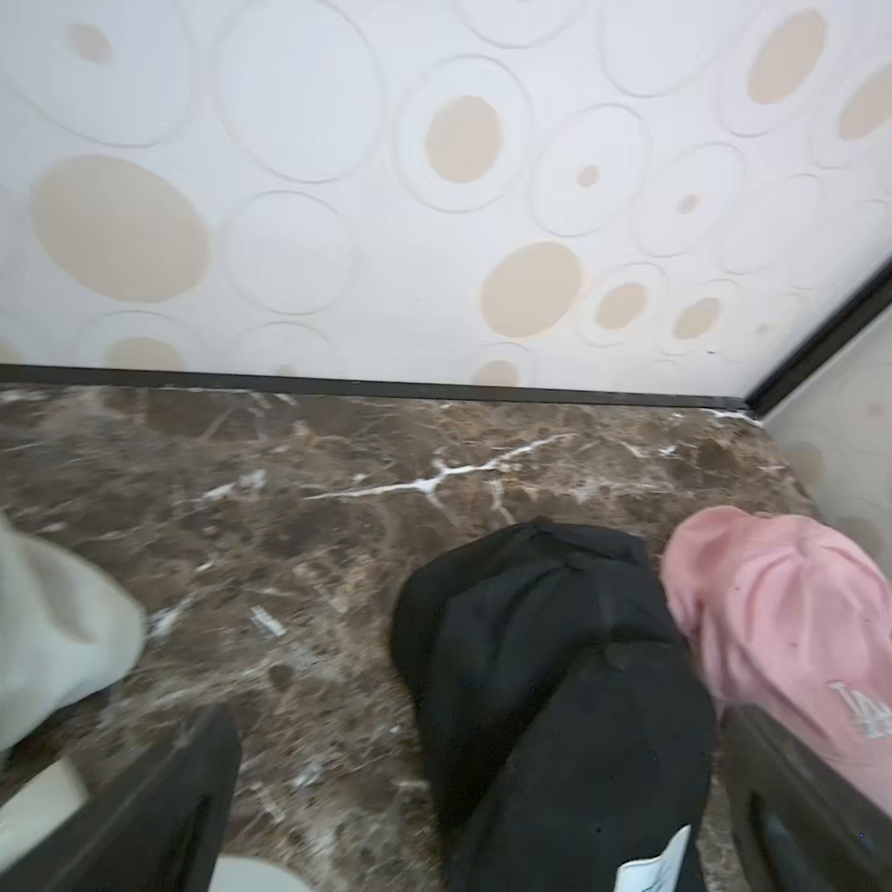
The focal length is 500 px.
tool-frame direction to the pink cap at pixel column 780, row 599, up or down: Down.
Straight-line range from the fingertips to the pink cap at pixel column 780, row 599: 38.9 cm.
